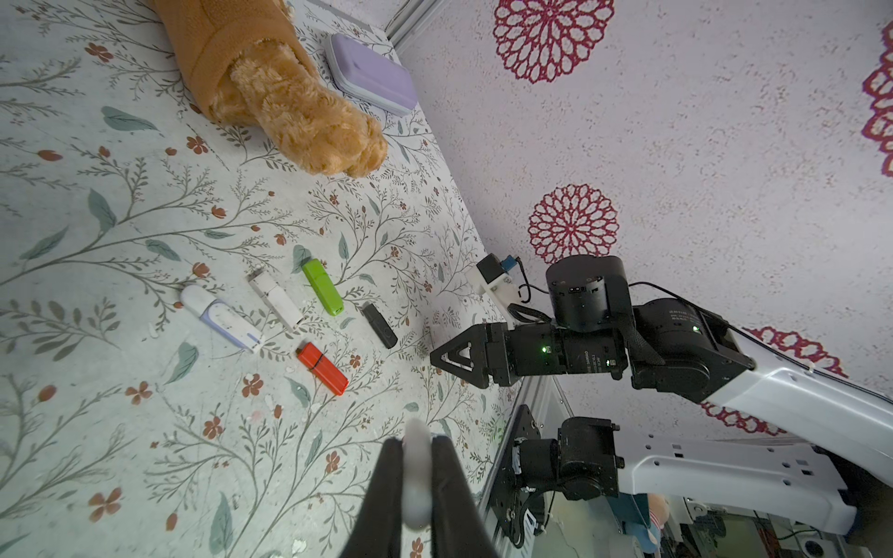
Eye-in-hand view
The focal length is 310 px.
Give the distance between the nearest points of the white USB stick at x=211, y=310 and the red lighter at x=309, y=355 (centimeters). 3.6
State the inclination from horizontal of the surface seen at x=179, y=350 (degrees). 0
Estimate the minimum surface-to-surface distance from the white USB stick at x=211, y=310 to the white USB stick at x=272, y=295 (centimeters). 2.4
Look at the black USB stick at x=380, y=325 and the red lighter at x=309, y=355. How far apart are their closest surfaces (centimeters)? 7.4
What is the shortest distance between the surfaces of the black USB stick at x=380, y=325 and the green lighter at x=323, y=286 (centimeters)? 3.6
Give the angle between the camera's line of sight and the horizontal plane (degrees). 31
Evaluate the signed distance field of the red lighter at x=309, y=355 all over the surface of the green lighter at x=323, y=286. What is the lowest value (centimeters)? 4.3
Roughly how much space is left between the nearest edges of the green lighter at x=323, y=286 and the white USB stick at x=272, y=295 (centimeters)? 3.2
